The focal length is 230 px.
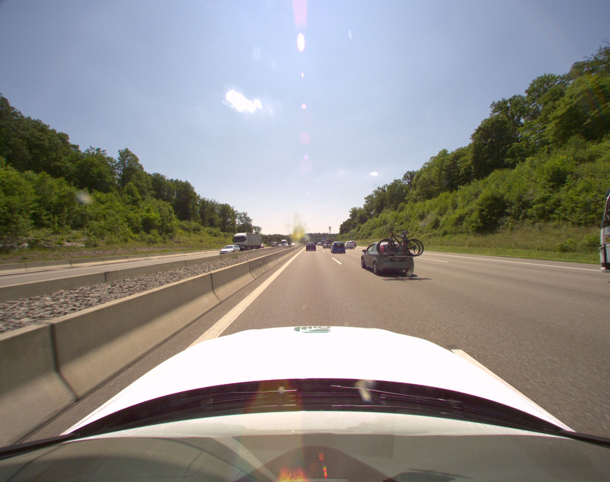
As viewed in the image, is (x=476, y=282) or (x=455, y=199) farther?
(x=455, y=199)

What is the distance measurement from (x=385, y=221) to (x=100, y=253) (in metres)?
68.3

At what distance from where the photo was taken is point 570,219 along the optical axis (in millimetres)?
19682

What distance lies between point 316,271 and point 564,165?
98.6 feet

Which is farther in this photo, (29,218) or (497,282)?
(29,218)

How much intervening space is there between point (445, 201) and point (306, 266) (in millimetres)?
40132

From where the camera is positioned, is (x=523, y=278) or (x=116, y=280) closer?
(x=116, y=280)

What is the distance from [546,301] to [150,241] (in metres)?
54.0

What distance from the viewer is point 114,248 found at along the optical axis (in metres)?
34.8

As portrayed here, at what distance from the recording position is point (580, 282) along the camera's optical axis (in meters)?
7.62

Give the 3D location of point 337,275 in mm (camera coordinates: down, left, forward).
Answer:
(1567, -1235, 10000)

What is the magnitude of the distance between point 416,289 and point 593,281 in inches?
245

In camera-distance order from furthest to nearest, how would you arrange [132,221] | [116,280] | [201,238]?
[201,238] → [132,221] → [116,280]

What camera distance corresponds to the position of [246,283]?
811cm

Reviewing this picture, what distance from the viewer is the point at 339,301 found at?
18.7ft

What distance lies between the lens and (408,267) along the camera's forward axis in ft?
28.3

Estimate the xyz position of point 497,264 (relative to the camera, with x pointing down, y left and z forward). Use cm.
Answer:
(142, -1099, 1334)

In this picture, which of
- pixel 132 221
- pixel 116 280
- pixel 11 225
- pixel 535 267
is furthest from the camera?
pixel 132 221

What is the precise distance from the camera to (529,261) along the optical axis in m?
14.6

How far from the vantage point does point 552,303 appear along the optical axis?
5.21 m

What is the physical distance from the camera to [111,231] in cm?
3827

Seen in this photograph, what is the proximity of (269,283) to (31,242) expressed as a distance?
115 feet

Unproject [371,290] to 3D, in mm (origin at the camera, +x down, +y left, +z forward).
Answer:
(1527, -1901, 6924)
